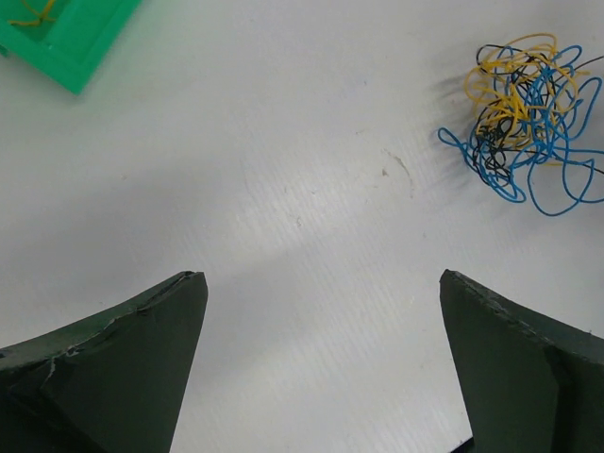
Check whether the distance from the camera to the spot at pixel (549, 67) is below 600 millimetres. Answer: yes
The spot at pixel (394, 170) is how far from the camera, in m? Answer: 0.315 metres
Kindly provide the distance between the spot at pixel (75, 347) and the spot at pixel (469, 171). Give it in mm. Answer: 317 millimetres
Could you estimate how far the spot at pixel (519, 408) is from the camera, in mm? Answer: 85 millimetres
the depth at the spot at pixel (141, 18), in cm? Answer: 27.5 centimetres
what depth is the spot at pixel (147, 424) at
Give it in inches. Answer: 4.1 inches
